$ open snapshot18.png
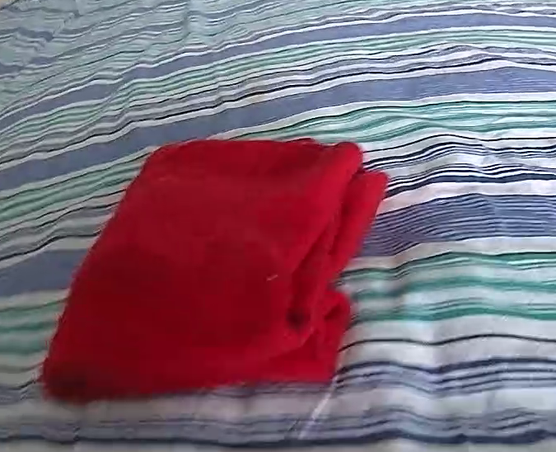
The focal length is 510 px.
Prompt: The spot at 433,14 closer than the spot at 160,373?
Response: no

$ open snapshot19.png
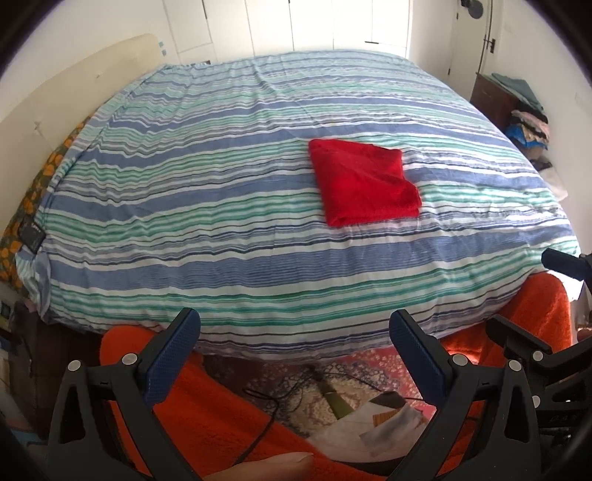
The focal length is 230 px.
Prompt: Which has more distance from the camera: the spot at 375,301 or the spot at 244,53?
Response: the spot at 244,53

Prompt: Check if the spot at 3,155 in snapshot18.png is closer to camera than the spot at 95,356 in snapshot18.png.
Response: no

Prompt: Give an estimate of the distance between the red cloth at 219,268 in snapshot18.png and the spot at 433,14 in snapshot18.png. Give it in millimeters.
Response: 496 mm

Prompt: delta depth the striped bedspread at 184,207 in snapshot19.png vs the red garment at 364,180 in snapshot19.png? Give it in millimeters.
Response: 65 mm

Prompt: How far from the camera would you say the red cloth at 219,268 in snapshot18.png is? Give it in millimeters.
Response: 247 mm

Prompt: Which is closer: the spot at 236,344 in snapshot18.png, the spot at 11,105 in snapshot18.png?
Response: the spot at 236,344 in snapshot18.png

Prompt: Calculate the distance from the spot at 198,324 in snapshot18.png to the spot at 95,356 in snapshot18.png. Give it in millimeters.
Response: 66 mm

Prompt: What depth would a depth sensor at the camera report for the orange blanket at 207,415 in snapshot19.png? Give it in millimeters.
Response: 199 mm

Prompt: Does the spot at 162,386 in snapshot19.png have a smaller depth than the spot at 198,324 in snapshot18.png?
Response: yes

